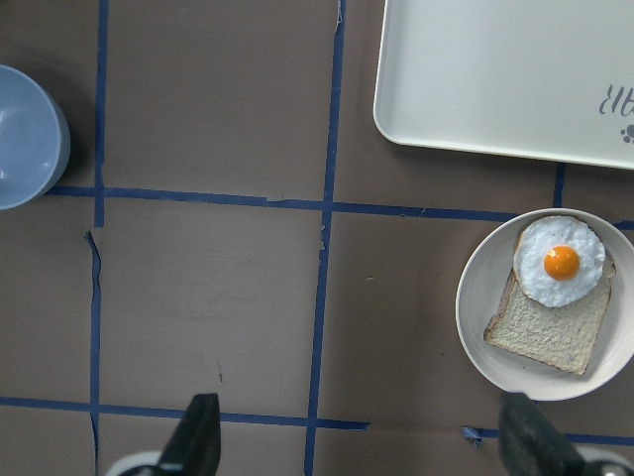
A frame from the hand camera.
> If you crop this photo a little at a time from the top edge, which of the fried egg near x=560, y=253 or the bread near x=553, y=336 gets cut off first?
the fried egg
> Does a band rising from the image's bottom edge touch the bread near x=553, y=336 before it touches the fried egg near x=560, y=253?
yes
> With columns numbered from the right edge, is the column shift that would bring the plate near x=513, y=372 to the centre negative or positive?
positive
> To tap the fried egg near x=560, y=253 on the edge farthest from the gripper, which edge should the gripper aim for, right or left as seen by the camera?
right
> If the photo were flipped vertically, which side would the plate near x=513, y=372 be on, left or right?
right
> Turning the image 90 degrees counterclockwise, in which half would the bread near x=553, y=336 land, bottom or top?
top
